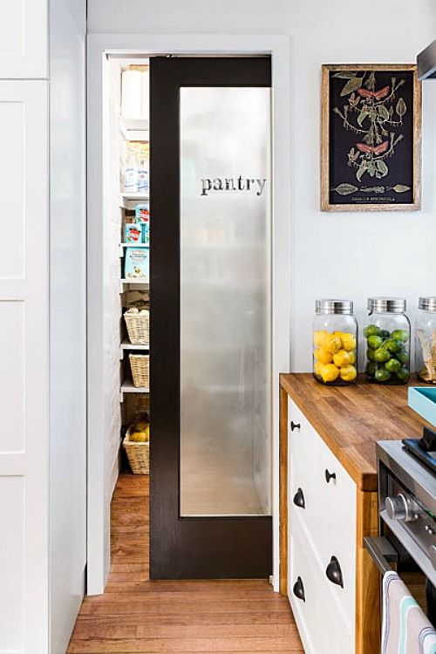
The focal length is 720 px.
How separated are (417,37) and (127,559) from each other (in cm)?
248

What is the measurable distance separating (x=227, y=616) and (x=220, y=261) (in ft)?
4.45

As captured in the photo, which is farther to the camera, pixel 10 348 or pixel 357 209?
pixel 357 209

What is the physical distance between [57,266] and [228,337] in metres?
0.89

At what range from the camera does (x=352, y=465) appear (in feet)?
5.11

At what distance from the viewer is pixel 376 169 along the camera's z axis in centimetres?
279

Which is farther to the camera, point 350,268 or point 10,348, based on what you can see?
point 350,268

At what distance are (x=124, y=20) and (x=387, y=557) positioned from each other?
2.27m

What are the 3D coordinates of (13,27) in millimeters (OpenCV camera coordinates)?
(-592, -867, 2076)

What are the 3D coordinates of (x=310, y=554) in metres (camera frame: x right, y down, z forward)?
(0.28, 0.70, 2.20)

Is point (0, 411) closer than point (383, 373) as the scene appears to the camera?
Yes

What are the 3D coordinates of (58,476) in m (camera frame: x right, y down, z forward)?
(-0.51, 0.48, 2.29)

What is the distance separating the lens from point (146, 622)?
2623 mm

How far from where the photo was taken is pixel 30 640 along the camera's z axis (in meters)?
2.14

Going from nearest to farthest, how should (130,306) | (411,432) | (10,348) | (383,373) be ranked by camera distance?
(411,432), (10,348), (383,373), (130,306)

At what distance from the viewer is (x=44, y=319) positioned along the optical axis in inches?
83.3

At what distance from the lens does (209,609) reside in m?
2.71

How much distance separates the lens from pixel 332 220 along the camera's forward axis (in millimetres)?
2840

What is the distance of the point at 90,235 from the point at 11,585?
1.31m

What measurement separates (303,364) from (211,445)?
50cm

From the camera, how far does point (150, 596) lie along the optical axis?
9.23 ft

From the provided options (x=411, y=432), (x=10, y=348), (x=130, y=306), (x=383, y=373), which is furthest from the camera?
(x=130, y=306)

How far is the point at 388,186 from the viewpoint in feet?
9.16
